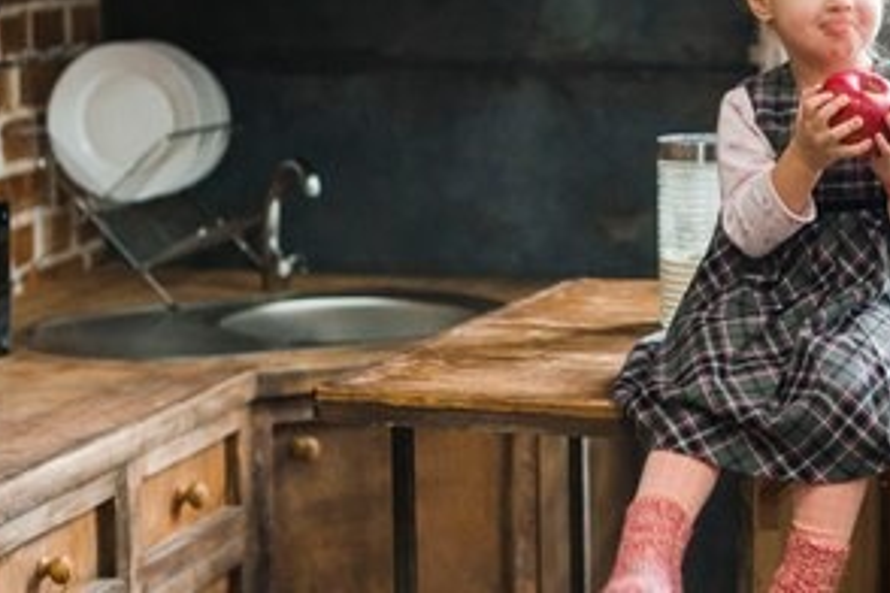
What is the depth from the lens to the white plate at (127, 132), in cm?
407.0
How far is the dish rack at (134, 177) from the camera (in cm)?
406.4
